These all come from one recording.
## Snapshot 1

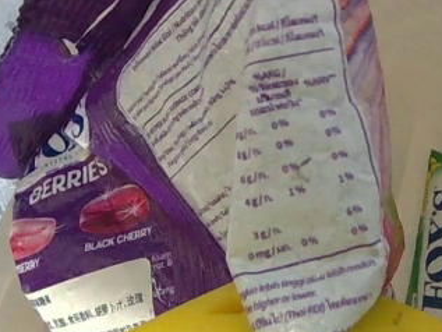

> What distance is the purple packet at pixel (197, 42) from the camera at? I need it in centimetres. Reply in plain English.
It's 8.5 cm away.
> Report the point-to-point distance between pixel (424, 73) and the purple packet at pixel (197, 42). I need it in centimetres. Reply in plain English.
I get 25.4 cm.
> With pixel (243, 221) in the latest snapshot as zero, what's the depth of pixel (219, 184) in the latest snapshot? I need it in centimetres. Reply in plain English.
2.3 cm farther.
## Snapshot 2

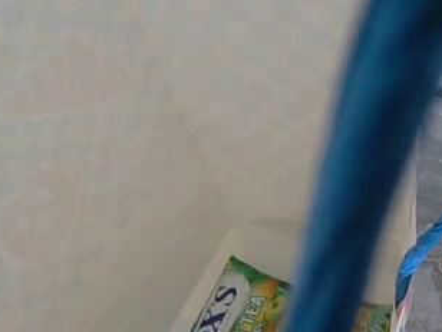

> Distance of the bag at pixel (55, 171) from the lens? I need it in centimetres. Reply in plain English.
28.6 cm or so.
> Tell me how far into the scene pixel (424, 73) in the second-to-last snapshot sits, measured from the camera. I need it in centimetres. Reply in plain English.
It's 30.5 cm away.
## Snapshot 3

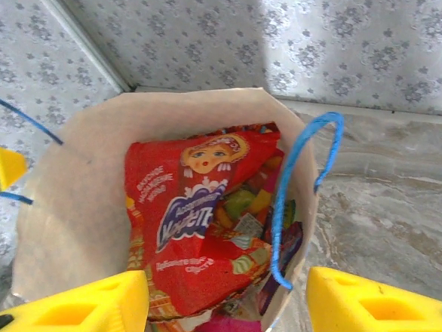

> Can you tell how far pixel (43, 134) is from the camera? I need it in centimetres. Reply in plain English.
Somewhere near 63.7 cm.
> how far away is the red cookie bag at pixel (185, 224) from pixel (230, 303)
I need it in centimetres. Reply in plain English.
roughly 13.1 cm
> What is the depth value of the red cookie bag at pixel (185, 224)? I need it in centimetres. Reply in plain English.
Roughly 25.7 cm from the viewpoint.
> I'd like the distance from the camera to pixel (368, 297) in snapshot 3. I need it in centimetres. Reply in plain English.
7.0 cm, roughly.
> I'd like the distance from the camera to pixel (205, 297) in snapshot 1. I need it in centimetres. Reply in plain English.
8.7 cm from the camera.
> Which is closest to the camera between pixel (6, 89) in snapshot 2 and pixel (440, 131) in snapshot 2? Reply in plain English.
It looks like pixel (6, 89) in snapshot 2 is nearer.
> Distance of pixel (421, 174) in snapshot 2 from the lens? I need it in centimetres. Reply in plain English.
That's 44.2 cm.
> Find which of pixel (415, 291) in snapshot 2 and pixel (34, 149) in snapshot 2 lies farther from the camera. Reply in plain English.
Pixel (415, 291) in snapshot 2 is the farther one.
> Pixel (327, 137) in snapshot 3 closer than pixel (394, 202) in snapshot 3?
no
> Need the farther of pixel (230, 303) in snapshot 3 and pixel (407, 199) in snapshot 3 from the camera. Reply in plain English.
Pixel (407, 199) in snapshot 3 is the farther one.
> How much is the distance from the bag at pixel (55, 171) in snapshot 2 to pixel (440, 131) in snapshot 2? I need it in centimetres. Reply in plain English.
Best guess: 31.9 cm.
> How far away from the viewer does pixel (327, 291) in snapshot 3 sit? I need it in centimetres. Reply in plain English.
I'd estimate 7.5 cm.
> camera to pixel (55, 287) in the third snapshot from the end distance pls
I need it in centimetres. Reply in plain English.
Pixel (55, 287) in the third snapshot from the end sits about 12.4 cm away.
